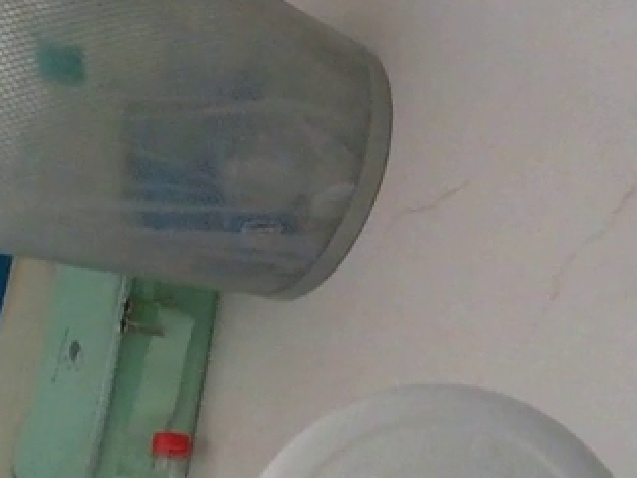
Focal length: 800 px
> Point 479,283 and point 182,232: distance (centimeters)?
21.1 cm
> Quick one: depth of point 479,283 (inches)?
17.7 in
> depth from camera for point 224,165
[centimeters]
54.2 cm
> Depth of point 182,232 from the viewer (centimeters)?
55.3 cm
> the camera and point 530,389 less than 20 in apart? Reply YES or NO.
YES
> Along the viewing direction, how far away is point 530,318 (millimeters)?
409 mm
